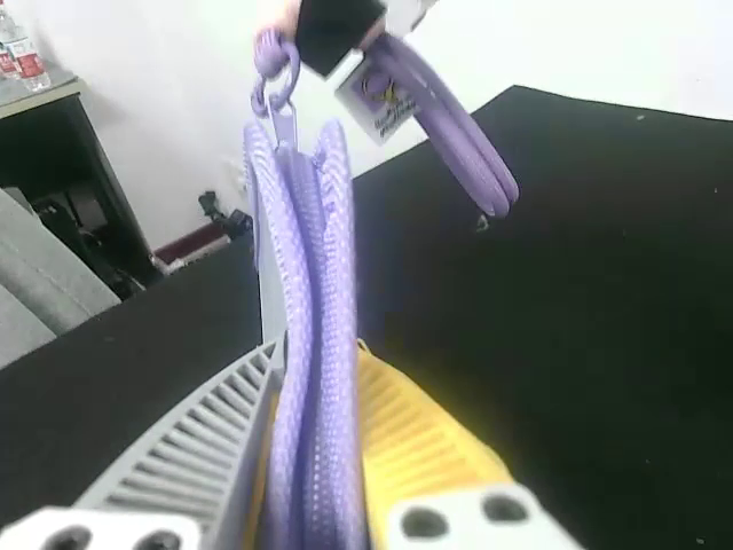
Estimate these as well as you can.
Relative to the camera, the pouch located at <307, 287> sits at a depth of 4 inches.
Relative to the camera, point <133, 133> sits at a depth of 65 inches.
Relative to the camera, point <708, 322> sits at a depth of 13 inches.
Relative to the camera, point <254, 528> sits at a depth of 4 inches.
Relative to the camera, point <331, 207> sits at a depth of 5 inches.
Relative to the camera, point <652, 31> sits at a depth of 23 inches.
